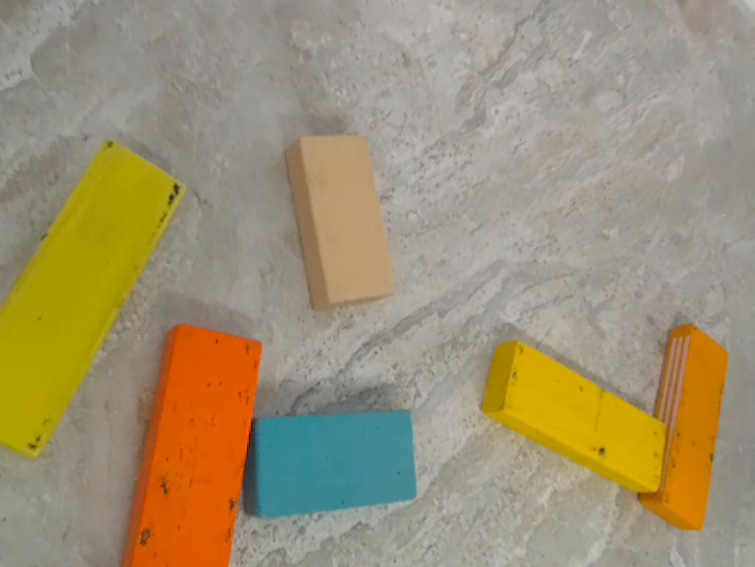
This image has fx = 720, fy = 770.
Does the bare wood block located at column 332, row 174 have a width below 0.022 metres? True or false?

false

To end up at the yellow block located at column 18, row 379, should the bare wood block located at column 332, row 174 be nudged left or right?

left

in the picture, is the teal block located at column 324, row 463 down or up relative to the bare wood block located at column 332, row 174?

down

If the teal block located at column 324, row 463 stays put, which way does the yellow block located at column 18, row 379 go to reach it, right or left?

right

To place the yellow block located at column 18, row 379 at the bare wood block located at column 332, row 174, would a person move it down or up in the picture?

up

